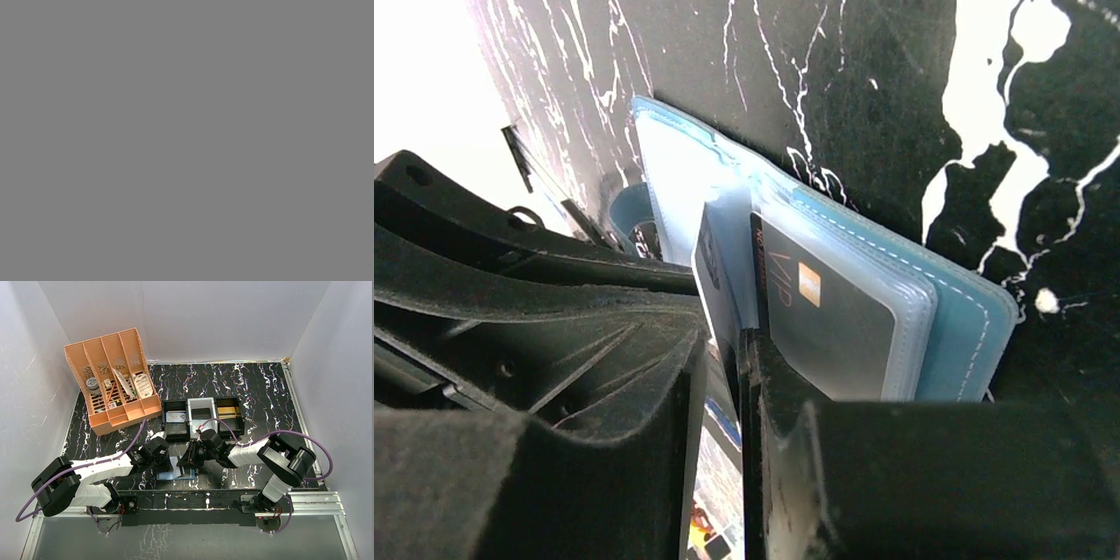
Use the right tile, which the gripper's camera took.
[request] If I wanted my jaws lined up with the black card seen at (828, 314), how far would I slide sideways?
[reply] 3.0 centimeters right
